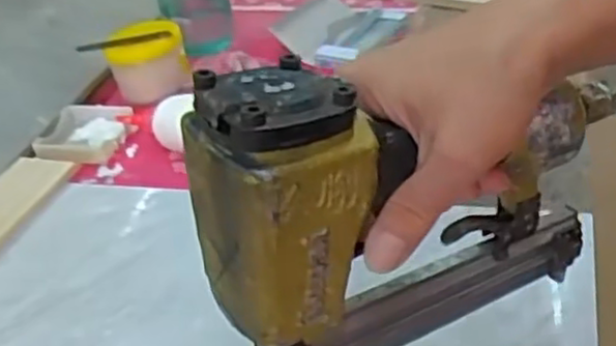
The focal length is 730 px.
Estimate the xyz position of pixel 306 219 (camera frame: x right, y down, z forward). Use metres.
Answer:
(0.000, 0.017, 0.268)

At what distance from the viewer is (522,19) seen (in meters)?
0.290

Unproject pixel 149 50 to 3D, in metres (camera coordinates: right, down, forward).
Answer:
(-0.156, -0.122, 0.776)

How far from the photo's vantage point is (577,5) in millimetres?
285

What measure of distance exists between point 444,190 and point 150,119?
0.475m

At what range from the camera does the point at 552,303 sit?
1.507 feet

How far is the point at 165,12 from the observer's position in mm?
901

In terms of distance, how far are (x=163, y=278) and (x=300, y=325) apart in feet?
0.893

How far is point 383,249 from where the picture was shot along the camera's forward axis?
30.5cm

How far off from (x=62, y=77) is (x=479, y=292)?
611 mm

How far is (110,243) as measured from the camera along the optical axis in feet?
1.933

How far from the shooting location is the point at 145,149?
2.442 ft

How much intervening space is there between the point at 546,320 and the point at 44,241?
38.7 centimetres

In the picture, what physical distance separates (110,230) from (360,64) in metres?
0.353

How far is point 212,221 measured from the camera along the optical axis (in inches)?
10.99

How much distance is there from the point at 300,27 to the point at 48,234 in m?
0.376

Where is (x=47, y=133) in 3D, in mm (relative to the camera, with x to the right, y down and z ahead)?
(-248, -37, 752)

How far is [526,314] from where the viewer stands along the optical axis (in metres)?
0.456
